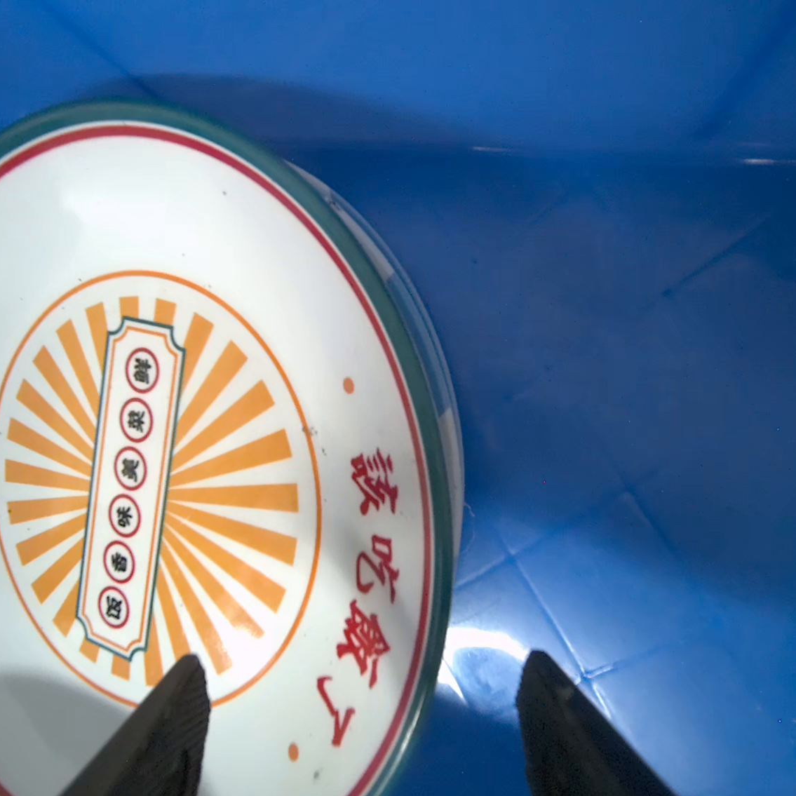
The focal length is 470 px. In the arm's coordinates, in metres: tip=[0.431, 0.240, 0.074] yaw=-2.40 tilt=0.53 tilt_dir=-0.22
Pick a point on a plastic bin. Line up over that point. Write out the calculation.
Plastic bin: pixel (719, 220)
Going straight down, the gripper lands at: (378, 638)
Offset right in the image: about 0.079 m
Offset up in the image: about 0.094 m
Image right, in the arm's axes = (cos(yaw), sin(yaw)) = (cos(-2.40), sin(-2.40)) = (-0.737, -0.675)
Image up, in the arm's axes = (-sin(yaw), cos(yaw)) = (0.675, -0.737)
Move = offset right * image right + offset up * image up = 0.079 * (-0.737, -0.675) + 0.094 * (0.675, -0.737) = (0.005, -0.123) m
Goal = tip + move = (0.431, 0.240) + (0.005, -0.123) = (0.436, 0.117) m
Length of the move = sqrt(0.005^2 + (-0.123)^2) = 0.123 m
Lined up already (within 0.02 m)? 0.123 >= 0.02, so no
